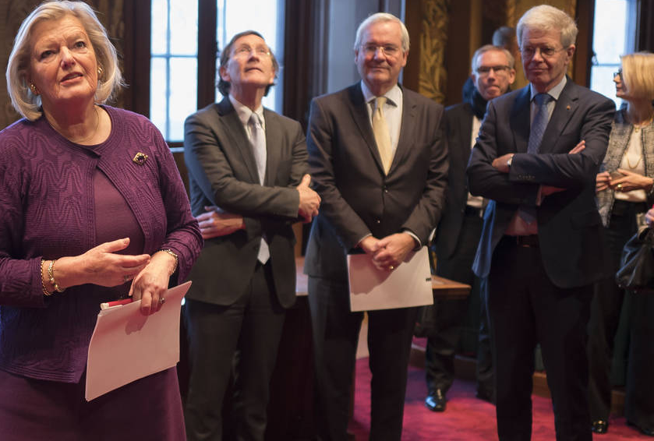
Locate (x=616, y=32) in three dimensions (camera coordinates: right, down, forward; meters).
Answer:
(2.02, -1.31, 8.77)

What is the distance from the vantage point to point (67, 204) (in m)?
2.40

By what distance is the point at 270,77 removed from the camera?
404 centimetres

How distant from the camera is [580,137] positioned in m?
4.01

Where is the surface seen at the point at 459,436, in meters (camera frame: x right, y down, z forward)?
(0.56, 0.91, 5.17)

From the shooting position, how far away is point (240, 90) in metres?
4.05

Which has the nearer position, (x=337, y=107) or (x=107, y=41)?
(x=107, y=41)

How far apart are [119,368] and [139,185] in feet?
1.23

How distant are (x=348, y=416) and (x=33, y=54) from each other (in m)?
2.17

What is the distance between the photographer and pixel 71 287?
94.6 inches

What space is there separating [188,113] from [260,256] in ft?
9.17

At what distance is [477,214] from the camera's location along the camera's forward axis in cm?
572

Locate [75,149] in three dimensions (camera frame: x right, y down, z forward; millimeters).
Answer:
(-499, -139, 2438)

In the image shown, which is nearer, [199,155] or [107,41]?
[107,41]

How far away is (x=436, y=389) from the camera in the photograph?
565 centimetres

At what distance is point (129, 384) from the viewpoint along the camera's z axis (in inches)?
97.1

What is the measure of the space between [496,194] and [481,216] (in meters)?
1.69

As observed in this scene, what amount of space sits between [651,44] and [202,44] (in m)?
3.85

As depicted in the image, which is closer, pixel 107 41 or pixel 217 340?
pixel 107 41

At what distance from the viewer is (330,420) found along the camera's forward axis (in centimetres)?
422

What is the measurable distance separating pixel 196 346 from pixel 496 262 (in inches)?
41.0
